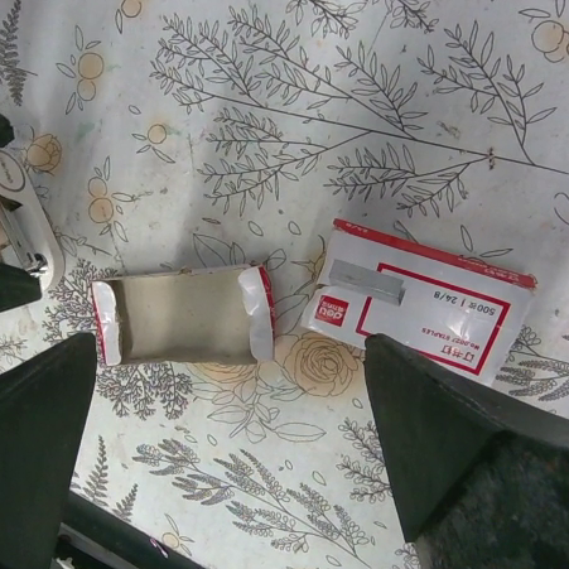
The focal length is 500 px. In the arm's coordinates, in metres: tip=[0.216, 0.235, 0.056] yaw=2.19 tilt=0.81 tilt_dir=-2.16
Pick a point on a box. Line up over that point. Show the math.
Box: at (449, 305)
Going straight down, the gripper lands at: (268, 321)
Offset right in the picture ≈ 0.063 m
Offset up in the picture ≈ 0.011 m
Picture right, in the arm's axes = (cos(yaw), sin(yaw)) = (cos(2.19), sin(2.19)) = (-0.580, 0.814)
Picture up, in the arm's axes = (-sin(yaw), cos(yaw)) = (-0.814, -0.580)
Move = offset right × picture right + offset up × picture up = 0.063 × (-0.580, 0.814) + 0.011 × (-0.814, -0.580) = (-0.045, 0.045) m
Target = tip + move = (0.216, 0.235) + (-0.045, 0.045) = (0.171, 0.280) m
Length of the move = √((-0.045)² + 0.045²) = 0.064 m
Already lined up (within 0.02 m)? 0.064 ≥ 0.02, so no
